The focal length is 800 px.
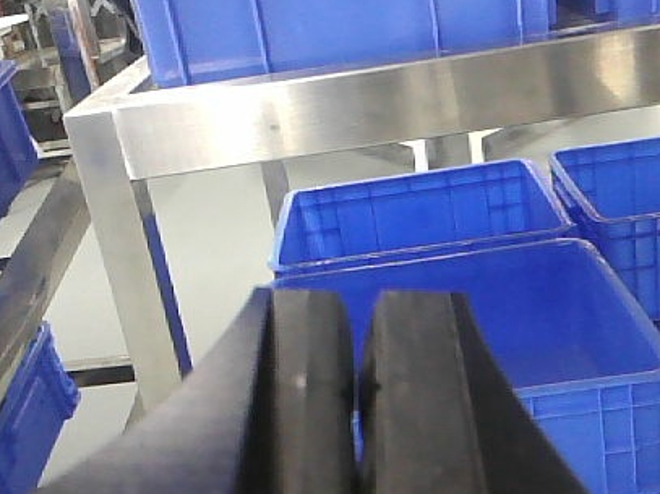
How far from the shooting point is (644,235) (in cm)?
113.2

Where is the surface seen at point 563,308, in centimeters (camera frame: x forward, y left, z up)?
(107.6, -30.9, -8.0)

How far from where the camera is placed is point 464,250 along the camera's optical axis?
1064mm

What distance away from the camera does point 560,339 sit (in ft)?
3.548

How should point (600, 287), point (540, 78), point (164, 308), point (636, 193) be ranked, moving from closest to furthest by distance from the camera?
point (540, 78), point (164, 308), point (600, 287), point (636, 193)

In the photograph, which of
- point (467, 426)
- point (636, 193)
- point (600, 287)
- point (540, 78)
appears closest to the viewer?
point (467, 426)

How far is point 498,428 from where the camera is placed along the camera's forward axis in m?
0.086

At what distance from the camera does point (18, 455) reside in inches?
44.49

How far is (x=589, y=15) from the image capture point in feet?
2.147

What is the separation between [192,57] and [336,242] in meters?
0.776

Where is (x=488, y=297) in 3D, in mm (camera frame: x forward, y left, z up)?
(1063, -208, -65)

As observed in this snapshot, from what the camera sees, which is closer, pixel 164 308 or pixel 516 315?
pixel 164 308

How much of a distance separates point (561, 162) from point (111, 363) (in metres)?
0.863

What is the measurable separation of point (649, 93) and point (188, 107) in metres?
0.328

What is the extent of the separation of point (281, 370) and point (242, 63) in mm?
543

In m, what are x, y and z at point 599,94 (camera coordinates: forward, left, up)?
(0.563, -0.191, 0.108)

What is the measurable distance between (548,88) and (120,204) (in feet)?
1.064

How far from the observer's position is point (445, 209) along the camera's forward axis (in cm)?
135.9

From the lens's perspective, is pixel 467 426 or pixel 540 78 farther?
pixel 540 78

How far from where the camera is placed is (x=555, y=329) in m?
1.082

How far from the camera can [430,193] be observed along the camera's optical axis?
53.24 inches

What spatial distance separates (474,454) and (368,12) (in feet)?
1.806
